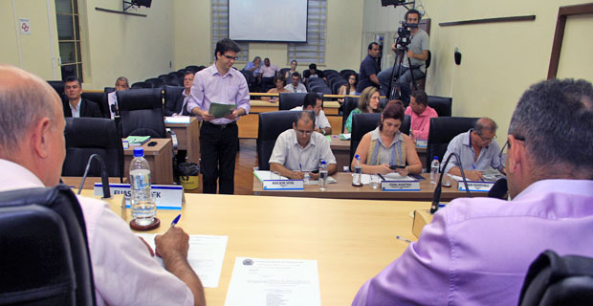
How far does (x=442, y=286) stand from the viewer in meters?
0.77

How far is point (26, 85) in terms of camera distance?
741mm

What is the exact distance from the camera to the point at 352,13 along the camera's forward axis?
13109 millimetres

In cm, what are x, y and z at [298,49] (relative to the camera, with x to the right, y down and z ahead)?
(8, -332, 1300)

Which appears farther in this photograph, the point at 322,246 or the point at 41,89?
the point at 322,246

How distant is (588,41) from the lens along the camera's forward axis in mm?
2986

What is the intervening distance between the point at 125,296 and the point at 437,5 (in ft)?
21.0

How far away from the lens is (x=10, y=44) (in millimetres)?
4828

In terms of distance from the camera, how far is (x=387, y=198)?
2641 millimetres

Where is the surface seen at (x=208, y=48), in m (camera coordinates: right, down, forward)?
(-2.82, -3.34, 12.95)

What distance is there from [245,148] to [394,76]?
2.58 metres

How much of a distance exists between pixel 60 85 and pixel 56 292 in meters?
5.31

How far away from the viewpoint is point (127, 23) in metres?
8.41

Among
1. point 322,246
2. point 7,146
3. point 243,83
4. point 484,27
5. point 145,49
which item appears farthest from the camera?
point 145,49

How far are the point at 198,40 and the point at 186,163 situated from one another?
9.25 m

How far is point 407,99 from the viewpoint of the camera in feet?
19.6

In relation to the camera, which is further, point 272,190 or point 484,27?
point 484,27

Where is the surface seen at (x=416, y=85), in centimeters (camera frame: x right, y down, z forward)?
(181, -102, 612)

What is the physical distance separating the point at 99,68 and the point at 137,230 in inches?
249

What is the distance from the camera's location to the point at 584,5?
2990mm

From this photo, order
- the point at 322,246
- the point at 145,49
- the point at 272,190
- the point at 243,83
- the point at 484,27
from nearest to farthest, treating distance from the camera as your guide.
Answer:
1. the point at 322,246
2. the point at 272,190
3. the point at 243,83
4. the point at 484,27
5. the point at 145,49

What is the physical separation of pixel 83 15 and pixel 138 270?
704 centimetres

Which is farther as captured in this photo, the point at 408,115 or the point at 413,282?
the point at 408,115
